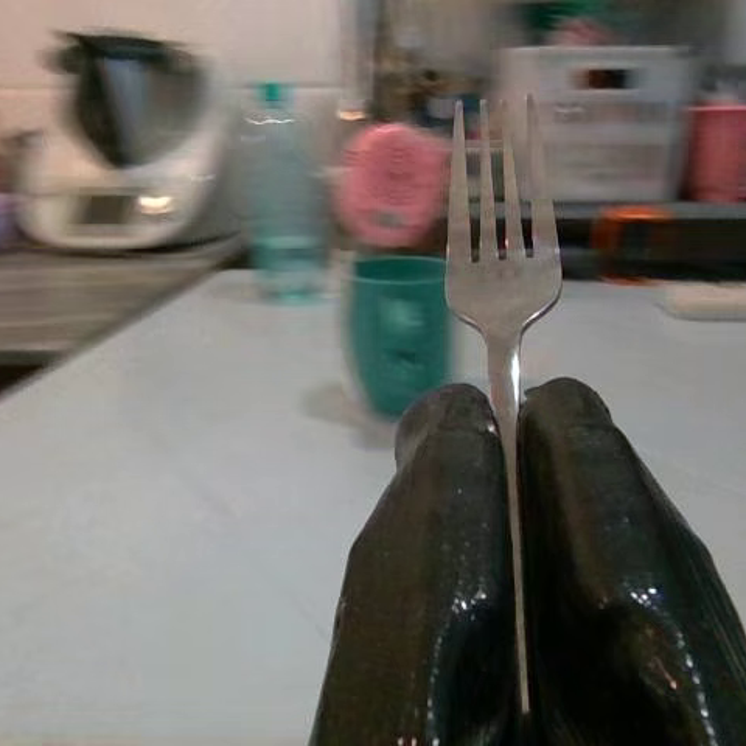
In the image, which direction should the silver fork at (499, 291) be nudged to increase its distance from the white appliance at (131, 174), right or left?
Right.

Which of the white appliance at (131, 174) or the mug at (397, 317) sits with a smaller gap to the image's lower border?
The mug.

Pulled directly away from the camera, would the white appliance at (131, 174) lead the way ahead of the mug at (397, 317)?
Yes.

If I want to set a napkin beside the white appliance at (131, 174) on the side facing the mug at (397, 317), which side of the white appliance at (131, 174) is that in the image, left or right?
Right.

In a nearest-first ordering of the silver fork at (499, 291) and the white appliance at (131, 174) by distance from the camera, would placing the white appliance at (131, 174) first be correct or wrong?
Wrong.

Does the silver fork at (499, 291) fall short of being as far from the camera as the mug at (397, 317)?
Yes.

